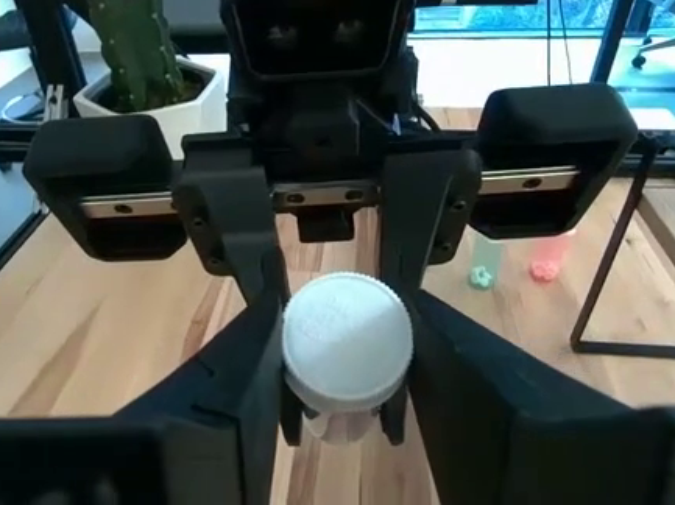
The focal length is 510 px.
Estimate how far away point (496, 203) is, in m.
0.176
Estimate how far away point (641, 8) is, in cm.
314.1
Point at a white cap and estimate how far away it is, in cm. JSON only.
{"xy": [348, 331], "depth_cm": 9.3}
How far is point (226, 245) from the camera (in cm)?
15.1
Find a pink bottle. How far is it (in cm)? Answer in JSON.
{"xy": [549, 270], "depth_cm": 44.4}
